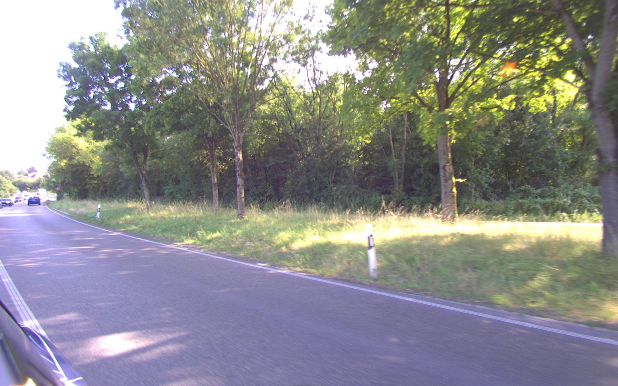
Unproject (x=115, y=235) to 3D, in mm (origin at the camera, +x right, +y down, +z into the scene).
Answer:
(-7929, 1784, 13499)

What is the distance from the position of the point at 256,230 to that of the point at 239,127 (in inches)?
298

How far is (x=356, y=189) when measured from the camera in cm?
2475

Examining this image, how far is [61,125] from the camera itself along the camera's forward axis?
50572mm

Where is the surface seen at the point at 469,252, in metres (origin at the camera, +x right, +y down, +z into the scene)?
(3.85, 1.37, 7.48)

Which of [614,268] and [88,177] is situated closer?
[614,268]

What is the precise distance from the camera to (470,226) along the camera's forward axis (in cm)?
1237

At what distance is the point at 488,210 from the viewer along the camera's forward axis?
19282mm

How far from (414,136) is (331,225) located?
13.4m

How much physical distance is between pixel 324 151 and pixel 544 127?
15.0 meters

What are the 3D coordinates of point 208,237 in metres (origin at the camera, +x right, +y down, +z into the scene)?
(-3.42, 1.59, 11.49)

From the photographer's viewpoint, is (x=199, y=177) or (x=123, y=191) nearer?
(x=199, y=177)

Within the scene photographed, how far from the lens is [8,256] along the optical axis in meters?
8.29

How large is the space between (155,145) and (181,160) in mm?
11469

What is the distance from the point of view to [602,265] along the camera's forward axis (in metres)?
5.36

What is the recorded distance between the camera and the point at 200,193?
36732 mm

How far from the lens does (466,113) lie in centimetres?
995

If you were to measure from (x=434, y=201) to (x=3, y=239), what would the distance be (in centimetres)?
2174

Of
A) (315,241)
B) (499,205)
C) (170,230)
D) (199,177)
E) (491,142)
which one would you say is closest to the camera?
(315,241)

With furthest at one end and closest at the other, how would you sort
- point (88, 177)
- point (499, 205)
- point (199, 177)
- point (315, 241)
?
point (88, 177)
point (199, 177)
point (499, 205)
point (315, 241)

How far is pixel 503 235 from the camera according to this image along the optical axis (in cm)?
1016

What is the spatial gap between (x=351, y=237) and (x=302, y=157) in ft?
66.0

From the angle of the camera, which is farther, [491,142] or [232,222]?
[491,142]
